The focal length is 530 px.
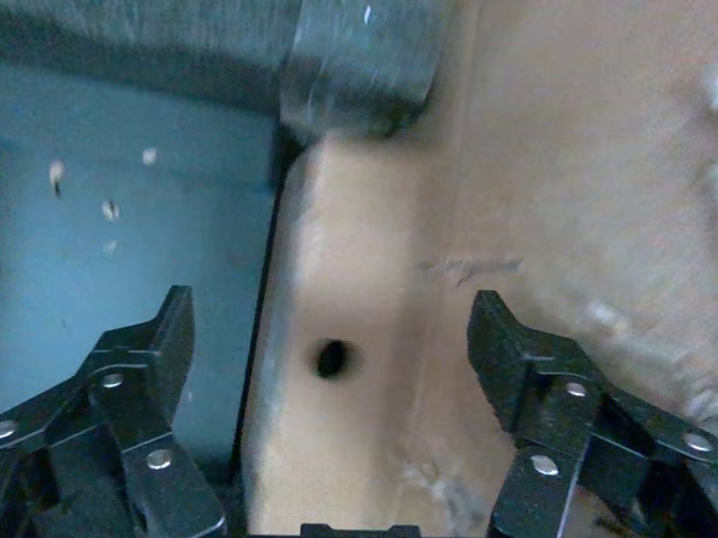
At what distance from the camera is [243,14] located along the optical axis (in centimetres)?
20.6

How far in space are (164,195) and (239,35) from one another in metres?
0.12

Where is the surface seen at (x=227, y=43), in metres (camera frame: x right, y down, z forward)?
(-0.054, -0.092, 0.214)

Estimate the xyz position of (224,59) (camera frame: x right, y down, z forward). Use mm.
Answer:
(-58, -89, 224)

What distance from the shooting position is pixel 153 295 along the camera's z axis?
304 millimetres

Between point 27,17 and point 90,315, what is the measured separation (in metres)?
0.16

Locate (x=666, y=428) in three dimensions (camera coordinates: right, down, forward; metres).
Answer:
(0.056, 0.030, 0.103)

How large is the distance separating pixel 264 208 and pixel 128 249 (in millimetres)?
83

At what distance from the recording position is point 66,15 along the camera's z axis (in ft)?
0.66

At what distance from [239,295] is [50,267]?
11.0 centimetres

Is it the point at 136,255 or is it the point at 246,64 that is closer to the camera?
the point at 246,64

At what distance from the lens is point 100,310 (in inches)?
11.69

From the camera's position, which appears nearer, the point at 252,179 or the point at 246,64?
the point at 246,64

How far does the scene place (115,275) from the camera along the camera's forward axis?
0.30 meters

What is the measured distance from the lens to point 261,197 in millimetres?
313

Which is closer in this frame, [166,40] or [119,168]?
[166,40]

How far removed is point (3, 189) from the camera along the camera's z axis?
0.914ft

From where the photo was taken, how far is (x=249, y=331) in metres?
0.32

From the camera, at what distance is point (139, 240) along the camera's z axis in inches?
11.75

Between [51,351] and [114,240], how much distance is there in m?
0.07

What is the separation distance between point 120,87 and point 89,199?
0.07 metres
